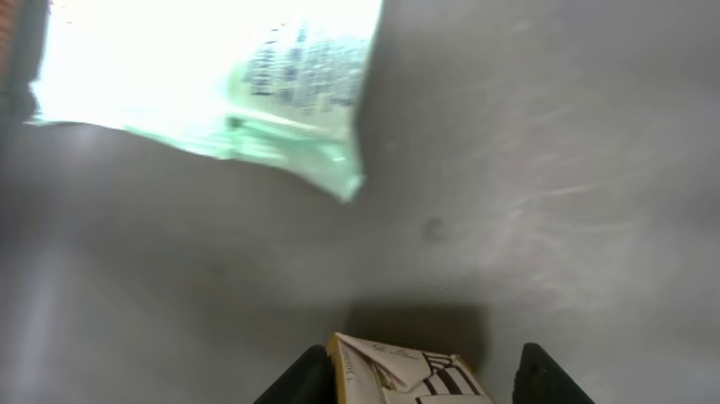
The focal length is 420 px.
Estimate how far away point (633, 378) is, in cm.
11.8
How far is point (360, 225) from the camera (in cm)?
11.9
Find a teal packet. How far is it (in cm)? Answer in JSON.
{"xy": [204, 70], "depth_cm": 9.9}
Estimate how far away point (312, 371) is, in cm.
8.0
